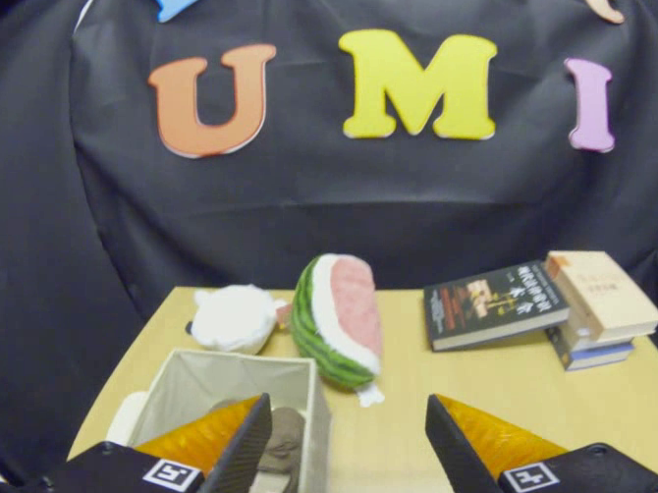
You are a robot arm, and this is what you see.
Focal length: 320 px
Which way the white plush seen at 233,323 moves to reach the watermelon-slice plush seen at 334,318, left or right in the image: right.
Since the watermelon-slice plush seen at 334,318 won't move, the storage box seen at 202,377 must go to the right in the image to meet it.
